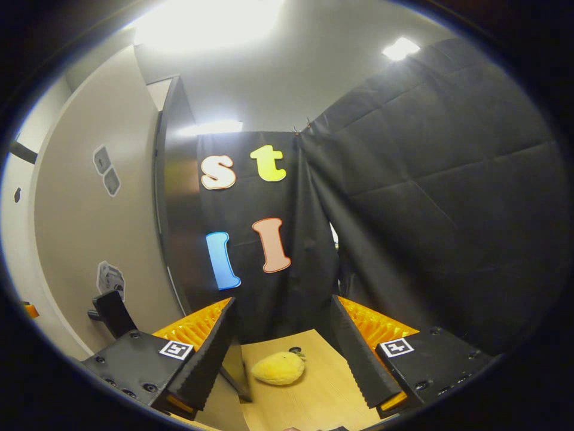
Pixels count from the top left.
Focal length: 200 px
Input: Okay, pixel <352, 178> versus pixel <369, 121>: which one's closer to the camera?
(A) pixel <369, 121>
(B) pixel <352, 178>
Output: (A)
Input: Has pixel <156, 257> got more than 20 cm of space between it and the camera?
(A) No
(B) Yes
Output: (B)
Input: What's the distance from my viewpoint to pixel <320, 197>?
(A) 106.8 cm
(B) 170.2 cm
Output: (A)
